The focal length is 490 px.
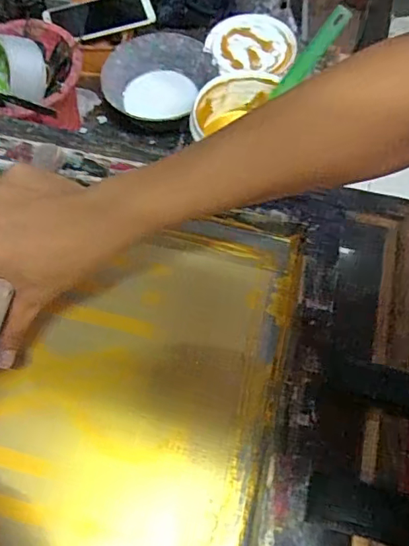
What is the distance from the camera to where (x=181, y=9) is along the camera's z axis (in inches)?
30.81

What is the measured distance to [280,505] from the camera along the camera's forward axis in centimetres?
34.3

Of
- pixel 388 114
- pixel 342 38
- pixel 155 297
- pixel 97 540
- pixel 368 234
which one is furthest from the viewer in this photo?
pixel 342 38

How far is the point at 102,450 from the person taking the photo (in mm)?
382

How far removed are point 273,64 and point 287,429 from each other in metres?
0.555

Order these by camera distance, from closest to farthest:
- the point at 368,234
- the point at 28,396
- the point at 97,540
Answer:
the point at 97,540, the point at 28,396, the point at 368,234

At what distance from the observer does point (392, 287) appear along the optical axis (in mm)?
475

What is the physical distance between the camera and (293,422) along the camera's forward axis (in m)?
0.370

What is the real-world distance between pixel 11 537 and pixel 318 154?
346mm

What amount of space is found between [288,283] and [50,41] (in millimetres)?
444

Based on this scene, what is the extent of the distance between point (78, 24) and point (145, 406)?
0.648 metres

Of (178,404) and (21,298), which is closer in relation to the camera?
(21,298)

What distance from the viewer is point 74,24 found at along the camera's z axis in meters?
0.773

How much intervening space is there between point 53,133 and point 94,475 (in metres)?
0.345

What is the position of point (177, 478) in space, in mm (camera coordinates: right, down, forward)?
(-22, 160, 375)

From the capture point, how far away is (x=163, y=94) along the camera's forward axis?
2.388 ft

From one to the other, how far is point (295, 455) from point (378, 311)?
166mm

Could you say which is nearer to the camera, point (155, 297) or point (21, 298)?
point (21, 298)

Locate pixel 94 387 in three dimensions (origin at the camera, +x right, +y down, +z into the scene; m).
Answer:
(-0.093, 0.096, 0.400)

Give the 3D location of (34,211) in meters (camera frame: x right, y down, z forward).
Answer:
(-0.112, -0.040, 0.312)

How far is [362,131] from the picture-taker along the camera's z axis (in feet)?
1.012

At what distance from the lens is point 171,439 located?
38.8 centimetres

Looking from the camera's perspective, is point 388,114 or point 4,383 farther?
point 4,383
